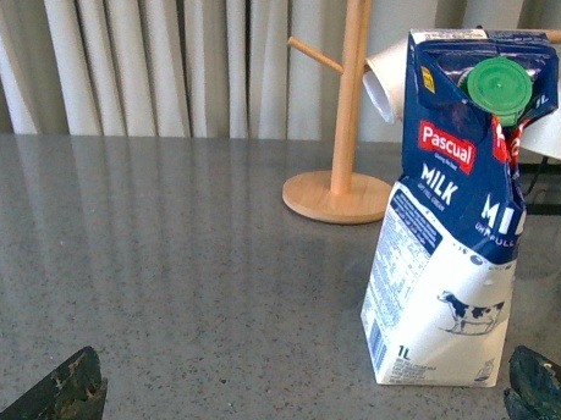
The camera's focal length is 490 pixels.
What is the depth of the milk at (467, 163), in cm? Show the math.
Actual size ≈ 19.6 cm
Endpoints: (429, 385), (490, 32)
Size in the image = √((490 - 429)² + (385 - 32)²) = 358 px
Depth = focal length · actual size / size in the image = 490 · 19.6 / 358 = 26.8 cm
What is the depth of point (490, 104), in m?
0.22
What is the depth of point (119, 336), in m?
0.34
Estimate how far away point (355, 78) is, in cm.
46.3
